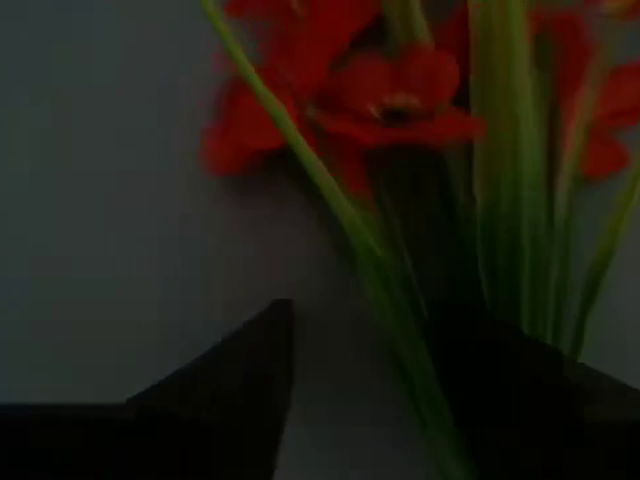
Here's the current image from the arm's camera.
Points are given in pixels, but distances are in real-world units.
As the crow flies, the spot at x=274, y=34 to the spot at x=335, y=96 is 25 millimeters.
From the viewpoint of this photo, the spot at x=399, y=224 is 108 millimeters away.
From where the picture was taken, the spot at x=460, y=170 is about 104 millimeters away.
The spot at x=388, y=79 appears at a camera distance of 103 millimeters.
